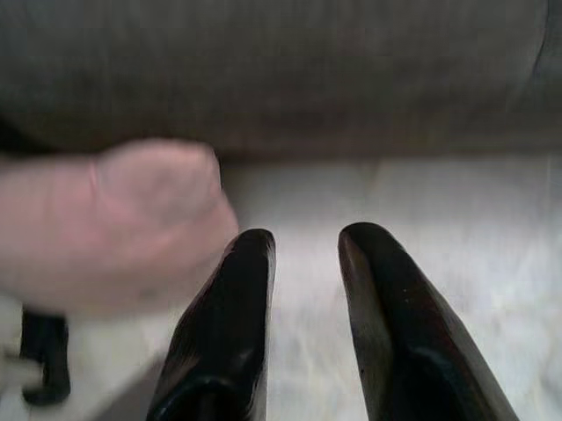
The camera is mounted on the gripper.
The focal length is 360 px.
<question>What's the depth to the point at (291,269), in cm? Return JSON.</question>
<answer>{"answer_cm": 64.1}</answer>
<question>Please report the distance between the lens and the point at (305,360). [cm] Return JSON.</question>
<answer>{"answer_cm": 60.7}</answer>
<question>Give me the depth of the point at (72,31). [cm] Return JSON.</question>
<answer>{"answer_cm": 28.4}</answer>
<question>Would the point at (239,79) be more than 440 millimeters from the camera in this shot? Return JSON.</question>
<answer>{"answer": false}</answer>
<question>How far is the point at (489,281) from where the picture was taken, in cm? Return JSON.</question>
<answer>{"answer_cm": 65.8}</answer>
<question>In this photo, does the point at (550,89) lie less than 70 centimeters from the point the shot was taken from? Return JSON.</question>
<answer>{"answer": true}</answer>
